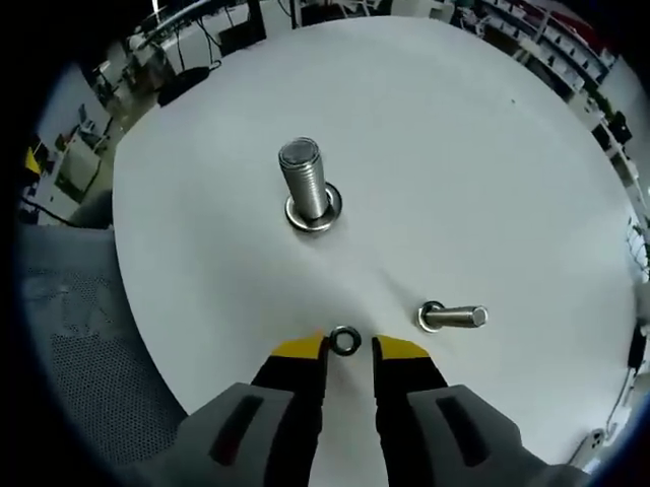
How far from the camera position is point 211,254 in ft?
0.47

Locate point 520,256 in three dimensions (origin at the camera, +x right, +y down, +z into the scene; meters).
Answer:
(0.161, 0.011, 0.140)

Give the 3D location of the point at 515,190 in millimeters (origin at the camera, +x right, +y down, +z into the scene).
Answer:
(182, -56, 162)

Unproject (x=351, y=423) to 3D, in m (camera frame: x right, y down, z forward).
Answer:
(0.009, 0.120, 0.106)

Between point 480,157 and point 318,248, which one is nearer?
point 318,248

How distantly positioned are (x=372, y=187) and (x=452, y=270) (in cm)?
8.6

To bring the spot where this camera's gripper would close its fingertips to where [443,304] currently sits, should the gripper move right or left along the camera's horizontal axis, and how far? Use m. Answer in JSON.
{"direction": "right", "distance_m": 0.060}

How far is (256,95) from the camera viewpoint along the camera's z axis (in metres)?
0.20

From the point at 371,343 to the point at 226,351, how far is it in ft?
0.32

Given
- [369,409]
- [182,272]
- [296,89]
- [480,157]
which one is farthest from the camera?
[296,89]

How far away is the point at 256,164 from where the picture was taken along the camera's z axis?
16.8 cm

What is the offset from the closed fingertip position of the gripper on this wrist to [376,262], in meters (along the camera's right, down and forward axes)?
(0.013, -0.043, 0.013)

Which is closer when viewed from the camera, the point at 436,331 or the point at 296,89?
the point at 436,331

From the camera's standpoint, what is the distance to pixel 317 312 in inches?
5.16

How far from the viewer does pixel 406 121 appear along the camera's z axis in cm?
18.5

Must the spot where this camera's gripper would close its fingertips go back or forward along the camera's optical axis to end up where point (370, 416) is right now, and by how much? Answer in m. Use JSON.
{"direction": "back", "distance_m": 0.020}

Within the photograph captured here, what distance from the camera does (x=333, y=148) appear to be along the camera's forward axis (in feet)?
0.56

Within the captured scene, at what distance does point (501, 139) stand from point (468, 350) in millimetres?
241

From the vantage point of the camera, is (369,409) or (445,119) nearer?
(369,409)

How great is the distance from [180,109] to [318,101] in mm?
233

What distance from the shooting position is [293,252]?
0.14m

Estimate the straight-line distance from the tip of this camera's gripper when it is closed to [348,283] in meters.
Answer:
0.03

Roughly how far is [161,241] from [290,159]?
0.16m

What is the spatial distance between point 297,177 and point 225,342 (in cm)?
11.9

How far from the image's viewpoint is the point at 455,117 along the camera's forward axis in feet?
0.63

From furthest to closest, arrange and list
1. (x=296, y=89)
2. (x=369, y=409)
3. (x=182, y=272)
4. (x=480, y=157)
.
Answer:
(x=296, y=89), (x=480, y=157), (x=182, y=272), (x=369, y=409)

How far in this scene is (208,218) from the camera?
15.3 cm
